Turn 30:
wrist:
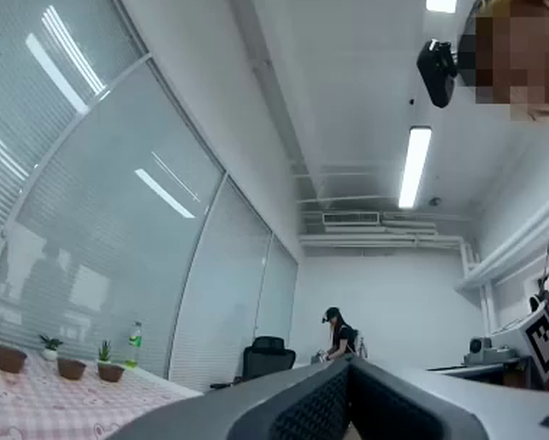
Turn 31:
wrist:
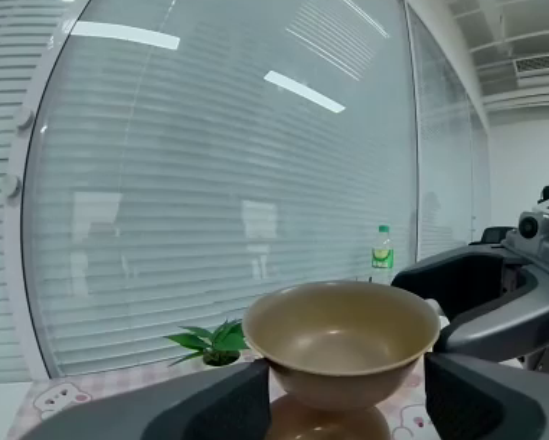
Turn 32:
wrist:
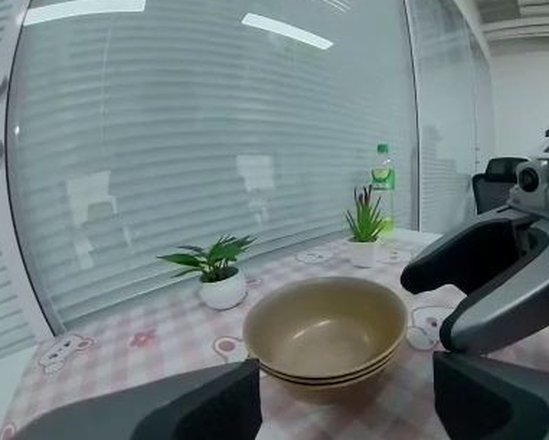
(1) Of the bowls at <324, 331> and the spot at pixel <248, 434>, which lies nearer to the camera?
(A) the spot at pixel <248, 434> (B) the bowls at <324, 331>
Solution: (A) the spot at pixel <248, 434>
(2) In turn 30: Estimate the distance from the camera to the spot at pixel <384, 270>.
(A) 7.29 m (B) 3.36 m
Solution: (B) 3.36 m
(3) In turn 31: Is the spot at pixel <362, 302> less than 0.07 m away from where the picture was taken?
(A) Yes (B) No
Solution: (B) No
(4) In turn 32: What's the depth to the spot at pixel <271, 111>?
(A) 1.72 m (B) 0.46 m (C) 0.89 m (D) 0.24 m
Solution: (B) 0.46 m
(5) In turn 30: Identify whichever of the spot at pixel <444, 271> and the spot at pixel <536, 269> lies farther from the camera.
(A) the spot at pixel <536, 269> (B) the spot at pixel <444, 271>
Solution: (B) the spot at pixel <444, 271>
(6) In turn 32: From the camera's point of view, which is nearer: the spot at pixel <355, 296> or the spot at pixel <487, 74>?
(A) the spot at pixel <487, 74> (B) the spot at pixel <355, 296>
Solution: (B) the spot at pixel <355, 296>
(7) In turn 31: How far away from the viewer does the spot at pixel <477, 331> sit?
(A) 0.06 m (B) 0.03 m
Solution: (A) 0.06 m
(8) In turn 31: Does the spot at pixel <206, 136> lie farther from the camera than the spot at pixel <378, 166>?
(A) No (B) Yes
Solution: (A) No
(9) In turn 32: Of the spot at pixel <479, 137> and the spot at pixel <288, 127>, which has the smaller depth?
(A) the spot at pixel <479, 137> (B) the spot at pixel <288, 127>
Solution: (B) the spot at pixel <288, 127>
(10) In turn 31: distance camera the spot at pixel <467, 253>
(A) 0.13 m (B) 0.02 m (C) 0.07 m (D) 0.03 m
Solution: (A) 0.13 m
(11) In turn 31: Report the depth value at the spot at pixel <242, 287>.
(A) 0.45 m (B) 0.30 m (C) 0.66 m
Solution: (A) 0.45 m
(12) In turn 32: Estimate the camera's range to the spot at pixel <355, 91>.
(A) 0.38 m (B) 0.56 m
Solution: (B) 0.56 m
